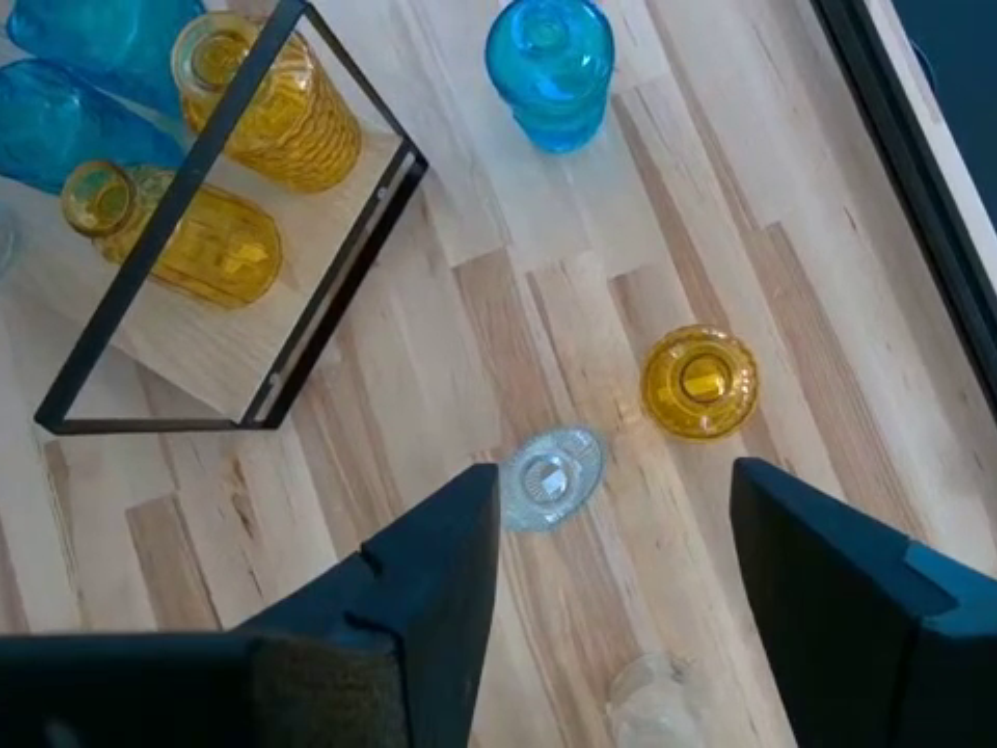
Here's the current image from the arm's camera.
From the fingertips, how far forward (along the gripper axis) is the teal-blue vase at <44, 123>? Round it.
About 10 inches
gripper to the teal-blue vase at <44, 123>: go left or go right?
Left
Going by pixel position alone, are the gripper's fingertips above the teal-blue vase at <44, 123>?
No
